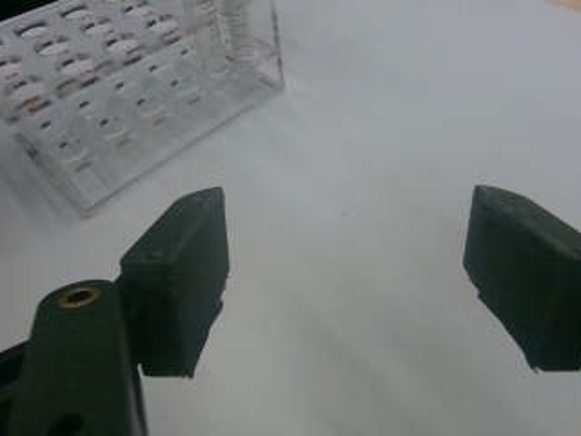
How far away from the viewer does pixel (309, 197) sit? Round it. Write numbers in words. Twenty-two centimetres
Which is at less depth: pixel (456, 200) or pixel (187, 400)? Pixel (187, 400)
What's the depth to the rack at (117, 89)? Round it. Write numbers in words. Twenty-three centimetres
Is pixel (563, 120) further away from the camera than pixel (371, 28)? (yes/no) No
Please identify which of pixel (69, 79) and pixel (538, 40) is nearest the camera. Pixel (69, 79)
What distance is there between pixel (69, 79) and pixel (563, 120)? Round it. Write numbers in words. Twenty-eight centimetres
